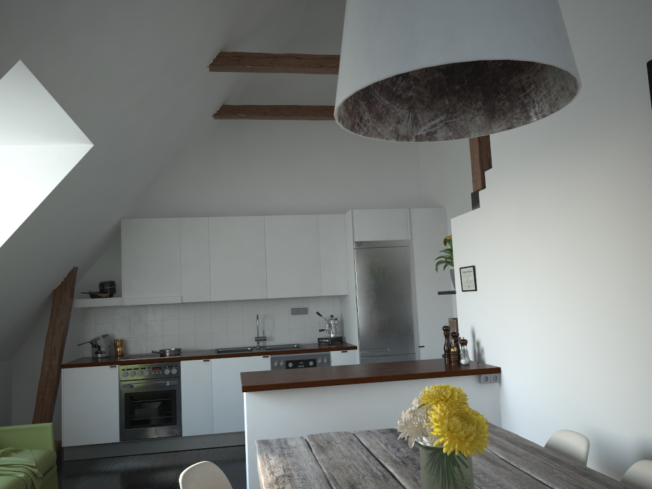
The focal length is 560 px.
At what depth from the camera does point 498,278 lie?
145 inches

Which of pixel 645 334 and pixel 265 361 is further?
pixel 265 361

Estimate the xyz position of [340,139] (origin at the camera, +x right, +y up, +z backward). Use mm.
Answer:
(183, 1288, -6901)

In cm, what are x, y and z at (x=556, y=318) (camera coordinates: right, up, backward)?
(125, -40, -305)

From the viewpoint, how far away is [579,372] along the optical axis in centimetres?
287

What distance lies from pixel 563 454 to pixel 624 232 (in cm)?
100

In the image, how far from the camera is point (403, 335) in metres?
5.98

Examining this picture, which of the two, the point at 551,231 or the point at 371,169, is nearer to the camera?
the point at 551,231

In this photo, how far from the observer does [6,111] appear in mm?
3271

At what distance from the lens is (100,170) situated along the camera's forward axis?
4.47 metres

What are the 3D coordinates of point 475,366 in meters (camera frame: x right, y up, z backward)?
(1.01, -0.82, -3.81)

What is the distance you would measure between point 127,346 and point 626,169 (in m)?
5.35

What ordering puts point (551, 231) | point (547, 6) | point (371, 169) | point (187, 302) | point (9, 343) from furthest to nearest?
1. point (371, 169)
2. point (187, 302)
3. point (9, 343)
4. point (551, 231)
5. point (547, 6)

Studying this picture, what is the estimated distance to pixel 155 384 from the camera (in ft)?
18.1

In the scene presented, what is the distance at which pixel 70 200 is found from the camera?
437cm

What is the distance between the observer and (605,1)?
258 cm

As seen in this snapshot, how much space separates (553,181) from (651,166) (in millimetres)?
715

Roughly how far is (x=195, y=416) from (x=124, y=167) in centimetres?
251

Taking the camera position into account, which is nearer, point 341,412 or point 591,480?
point 591,480

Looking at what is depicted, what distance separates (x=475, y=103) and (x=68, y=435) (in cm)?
508

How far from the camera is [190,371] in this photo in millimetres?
5613

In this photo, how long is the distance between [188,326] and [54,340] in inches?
54.5

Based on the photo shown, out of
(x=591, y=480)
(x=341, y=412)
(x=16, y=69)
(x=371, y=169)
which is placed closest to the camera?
(x=591, y=480)
